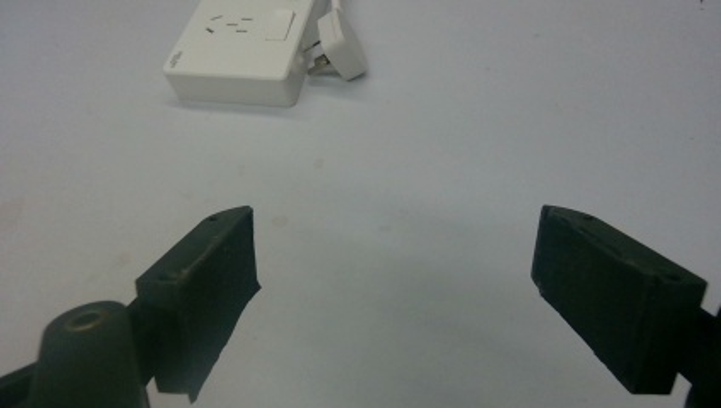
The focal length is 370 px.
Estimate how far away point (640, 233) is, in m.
0.19
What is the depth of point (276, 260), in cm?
19.6
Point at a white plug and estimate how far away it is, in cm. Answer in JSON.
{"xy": [344, 56], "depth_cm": 23.5}
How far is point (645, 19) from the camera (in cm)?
26.5
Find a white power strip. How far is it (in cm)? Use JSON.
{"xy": [237, 63], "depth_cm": 23.9}
